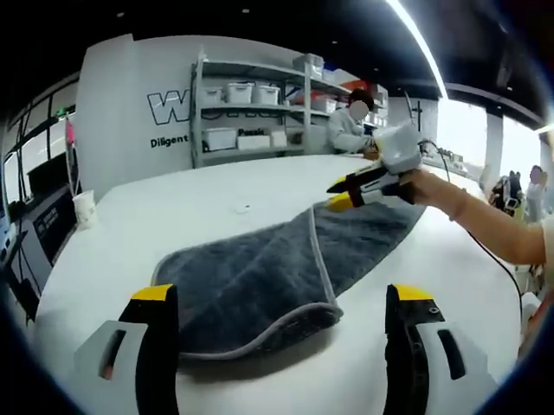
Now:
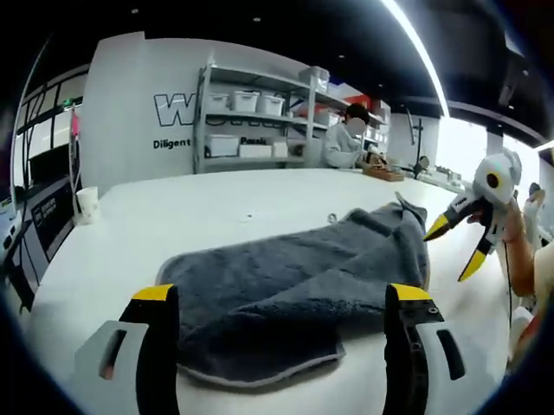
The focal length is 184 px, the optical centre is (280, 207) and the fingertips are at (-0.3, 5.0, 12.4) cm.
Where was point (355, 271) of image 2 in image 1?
[351, 257]
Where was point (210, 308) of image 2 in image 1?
[208, 304]
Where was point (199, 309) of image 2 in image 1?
[197, 306]
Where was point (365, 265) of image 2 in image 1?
[362, 252]
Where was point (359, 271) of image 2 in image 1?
[356, 258]
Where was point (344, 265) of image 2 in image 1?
[340, 253]
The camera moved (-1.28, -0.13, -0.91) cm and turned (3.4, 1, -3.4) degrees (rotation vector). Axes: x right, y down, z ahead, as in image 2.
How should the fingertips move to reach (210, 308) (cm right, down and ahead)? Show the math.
In image 1: (208, 304)
Lens distortion: too large to triangulate
Depth by eye: about 16.0 cm
Right of the camera: about -7.2 cm
Down from the camera: about 10.5 cm
Offset = (right, down, depth) - fingertips = (-7.2, 10.5, 16.0) - (-0.3, 5.0, 12.4) = (-6.9, 5.5, 3.6) cm
Between the fingers? no
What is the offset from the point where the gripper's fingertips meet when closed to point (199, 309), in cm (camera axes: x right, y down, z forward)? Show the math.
In image 1: (197, 306)
Lens distortion: too large to triangulate
Depth by eye: about 15.6 cm
Right of the camera: about -8.4 cm
Down from the camera: about 10.6 cm
Offset = (right, down, depth) - fingertips = (-8.4, 10.6, 15.6) - (-0.3, 5.0, 12.4) = (-8.1, 5.6, 3.2) cm
Between the fingers? no
